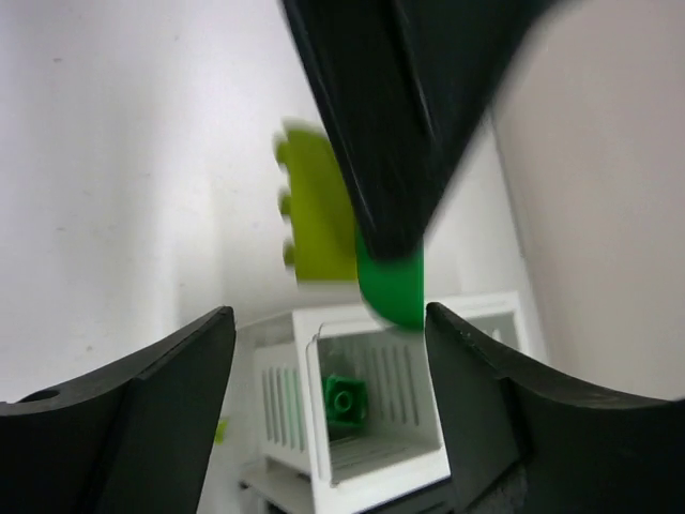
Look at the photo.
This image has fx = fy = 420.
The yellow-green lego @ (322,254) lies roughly 3 cm from the fingertips.
